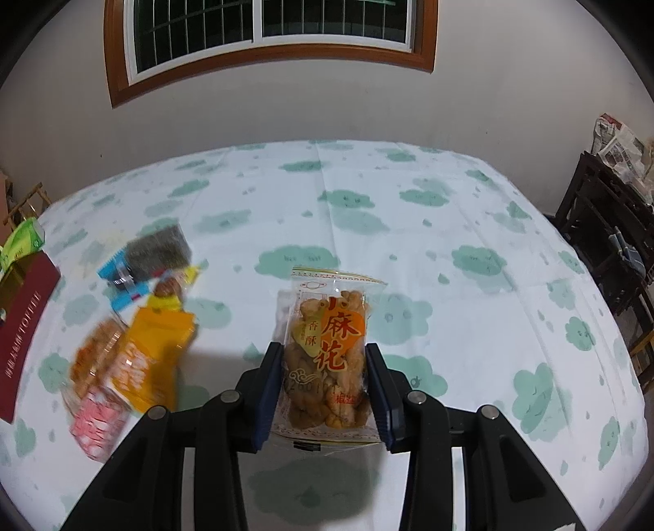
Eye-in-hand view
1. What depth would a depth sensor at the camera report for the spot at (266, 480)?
I'd estimate 10.6 cm.
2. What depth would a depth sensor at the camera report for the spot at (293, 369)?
I'd estimate 10.3 cm.
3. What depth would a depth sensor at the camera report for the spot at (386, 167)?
I'd estimate 36.5 cm.
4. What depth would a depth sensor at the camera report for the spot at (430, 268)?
I'd estimate 21.5 cm.
